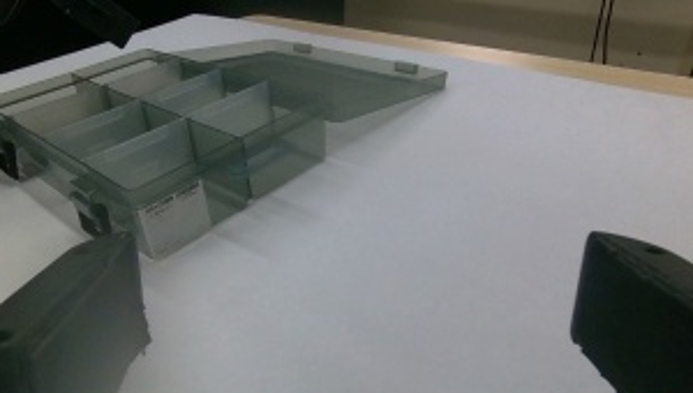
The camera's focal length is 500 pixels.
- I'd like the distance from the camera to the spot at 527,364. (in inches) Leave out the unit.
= 7.0
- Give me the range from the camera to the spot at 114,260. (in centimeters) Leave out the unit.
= 8.5
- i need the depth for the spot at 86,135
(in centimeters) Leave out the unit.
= 28.2
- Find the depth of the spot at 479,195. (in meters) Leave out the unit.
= 0.270
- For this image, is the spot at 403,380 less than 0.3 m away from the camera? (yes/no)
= Yes
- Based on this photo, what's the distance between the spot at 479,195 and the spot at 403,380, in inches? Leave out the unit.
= 5.0
